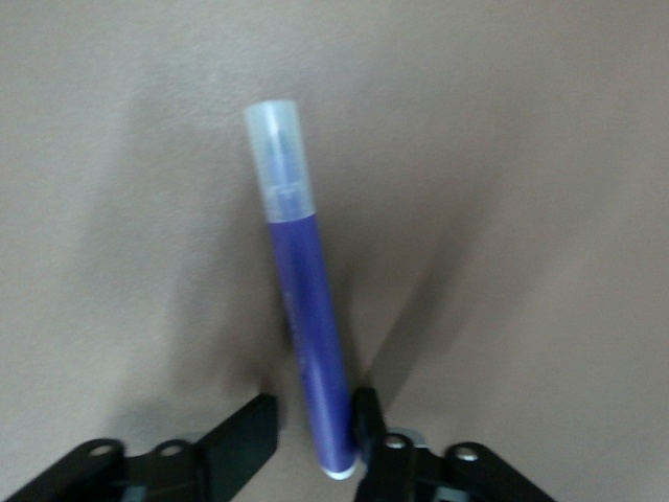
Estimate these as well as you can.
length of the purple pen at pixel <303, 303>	0.13 m
